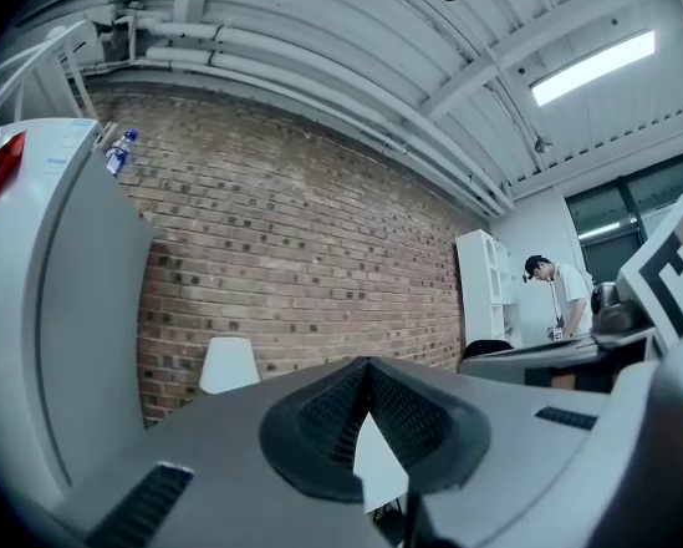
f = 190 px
The estimated depth of point (477, 208) from the camera is 2.1 m.
The distance between the camera and point (396, 161) comes out to 1.5 m.
Measured from the camera, point (485, 228) sits behind point (286, 203) by 1.2 m.
